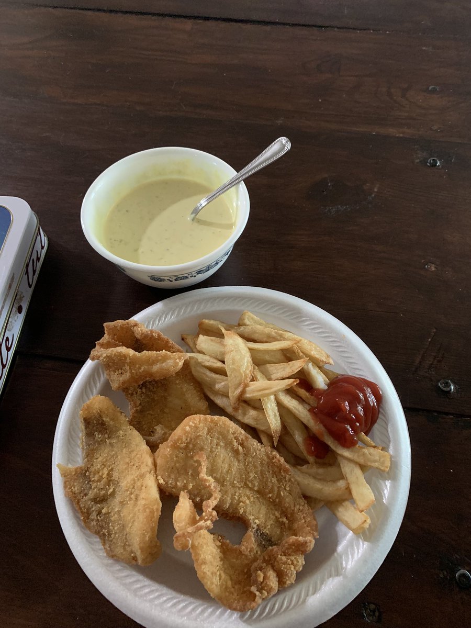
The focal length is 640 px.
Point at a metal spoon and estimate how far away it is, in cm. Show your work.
Position in the image: (247, 171)
Edge pixels: (189, 214), (289, 140)
Apparent size = √((289 - 189)² + (214 - 140)²) = 124 px
True size ≈ 8.5 cm
Depth = focal length · true size / apparent size = 640 · 8.5 / 124 = 43.9 cm
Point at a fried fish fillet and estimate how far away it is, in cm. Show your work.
Position in the image: (242, 498)
Edge pixels: (189, 417), (276, 592)
Apparent size = √((276 - 189)² + (592 - 417)²) = 195 px
True size ≈ 11.2 cm
Depth = focal length · true size / apparent size = 640 · 11.2 / 195 = 36.8 cm
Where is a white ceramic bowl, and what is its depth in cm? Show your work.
Position in the image: (152, 171)
Edge pixels: (81, 204), (247, 214)
Apparent size = √((247 - 81)² + (214 - 204)²) = 166 px
True size ≈ 11.2 cm
Depth = focal length · true size / apparent size = 640 · 11.2 / 166 = 43.2 cm
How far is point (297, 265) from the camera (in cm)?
46.2
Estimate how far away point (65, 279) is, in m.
0.463
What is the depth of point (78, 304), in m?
0.453
